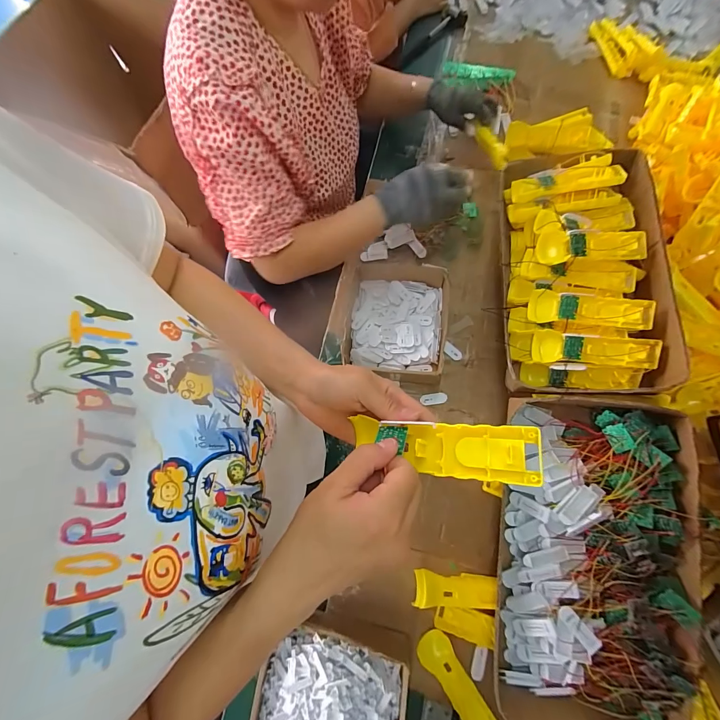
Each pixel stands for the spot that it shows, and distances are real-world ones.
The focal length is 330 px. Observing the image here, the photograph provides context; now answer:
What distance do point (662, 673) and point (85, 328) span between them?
2.268 feet

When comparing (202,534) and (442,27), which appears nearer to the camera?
(202,534)

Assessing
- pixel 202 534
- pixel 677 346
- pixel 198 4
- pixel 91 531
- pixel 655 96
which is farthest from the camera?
pixel 655 96

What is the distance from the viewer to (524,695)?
452 millimetres

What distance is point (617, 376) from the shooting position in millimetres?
499

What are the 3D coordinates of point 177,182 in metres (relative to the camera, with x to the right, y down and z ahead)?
(-0.486, -0.474, 0.888)

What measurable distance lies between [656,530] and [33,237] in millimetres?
656

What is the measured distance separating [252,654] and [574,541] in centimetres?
42.1

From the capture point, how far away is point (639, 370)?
18.77 inches

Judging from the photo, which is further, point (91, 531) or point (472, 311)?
point (472, 311)

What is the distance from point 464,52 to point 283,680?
1324mm

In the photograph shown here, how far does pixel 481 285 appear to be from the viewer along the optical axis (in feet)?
2.231

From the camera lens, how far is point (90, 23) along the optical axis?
38.99 inches

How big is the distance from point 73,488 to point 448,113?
0.823 metres

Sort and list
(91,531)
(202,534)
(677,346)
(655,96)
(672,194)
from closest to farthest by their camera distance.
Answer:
(91,531) → (202,534) → (677,346) → (672,194) → (655,96)

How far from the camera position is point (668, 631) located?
0.423 meters

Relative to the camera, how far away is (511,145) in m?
0.714

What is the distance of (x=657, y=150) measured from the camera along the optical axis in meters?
0.648

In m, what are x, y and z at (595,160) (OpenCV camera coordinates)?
(0.375, -0.317, 0.529)

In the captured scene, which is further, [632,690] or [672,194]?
[672,194]

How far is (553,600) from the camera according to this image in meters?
0.443

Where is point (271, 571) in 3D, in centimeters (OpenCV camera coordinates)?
(-6.0, 14.3, 22.5)

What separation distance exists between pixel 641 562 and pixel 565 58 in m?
1.071
